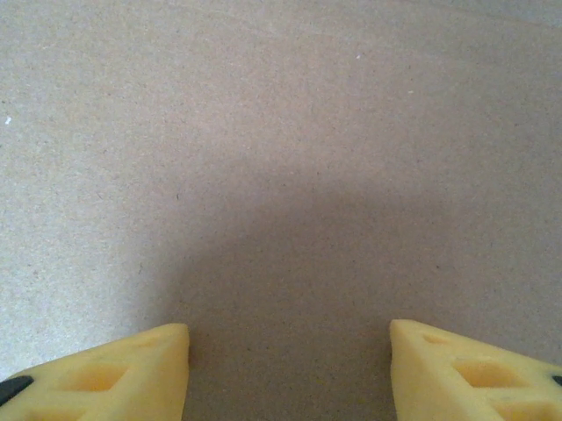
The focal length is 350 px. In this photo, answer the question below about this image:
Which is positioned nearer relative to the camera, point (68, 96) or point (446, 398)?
point (446, 398)

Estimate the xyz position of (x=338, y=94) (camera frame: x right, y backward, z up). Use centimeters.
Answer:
(1.7, -10.4, 3.6)

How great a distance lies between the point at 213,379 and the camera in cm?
9.4

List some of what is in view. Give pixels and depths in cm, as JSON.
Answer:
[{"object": "paper box", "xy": [281, 132], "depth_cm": 10.3}]

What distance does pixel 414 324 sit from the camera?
0.086m

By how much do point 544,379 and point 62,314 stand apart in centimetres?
11.5

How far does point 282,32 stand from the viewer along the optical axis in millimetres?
108

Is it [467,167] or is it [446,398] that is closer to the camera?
[446,398]

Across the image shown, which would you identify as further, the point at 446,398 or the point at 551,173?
the point at 551,173

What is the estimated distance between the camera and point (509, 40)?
0.105 meters

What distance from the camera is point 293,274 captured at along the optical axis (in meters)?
0.097

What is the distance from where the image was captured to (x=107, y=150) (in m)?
0.104

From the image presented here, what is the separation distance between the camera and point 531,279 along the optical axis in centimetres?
9.5

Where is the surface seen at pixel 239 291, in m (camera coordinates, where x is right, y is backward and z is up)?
(-0.012, -0.097, -0.022)

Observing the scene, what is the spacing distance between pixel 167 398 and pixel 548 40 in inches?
5.73

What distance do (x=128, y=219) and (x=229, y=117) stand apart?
4.2 cm

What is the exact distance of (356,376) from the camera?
93mm
